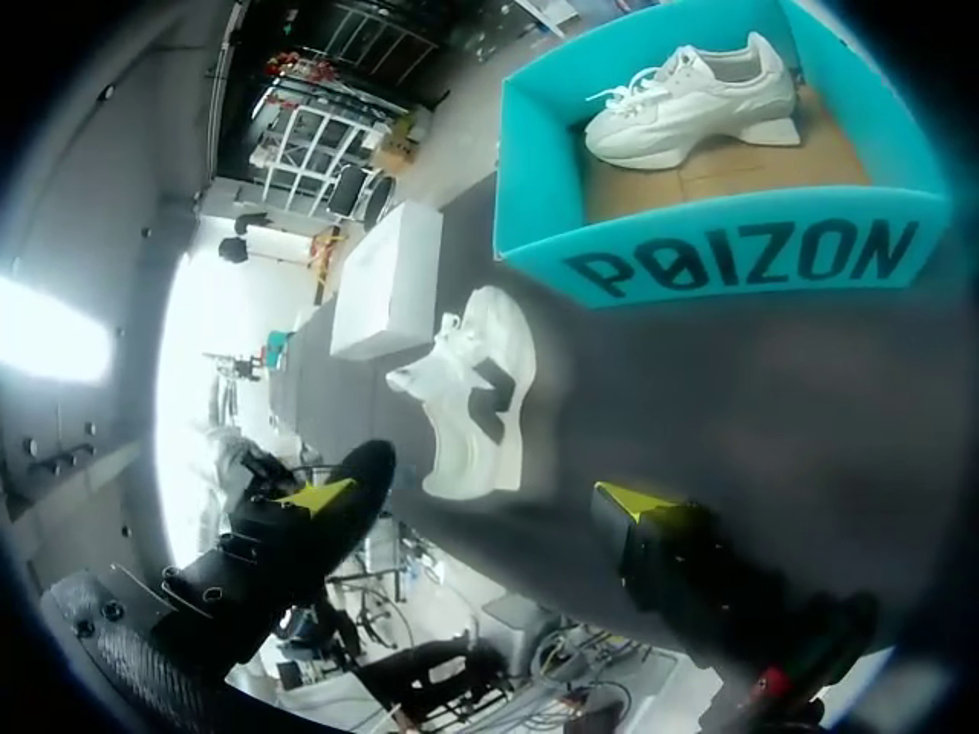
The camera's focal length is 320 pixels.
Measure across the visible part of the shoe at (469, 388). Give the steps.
Physical span ≈ 24.6 cm
Opposite edges: (444, 315), (503, 488)
Span in the image = √((503 - 444)² + (488 - 315)²) = 183 px
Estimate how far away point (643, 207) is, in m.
0.305
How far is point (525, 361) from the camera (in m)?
0.410
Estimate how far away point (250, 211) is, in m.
3.599
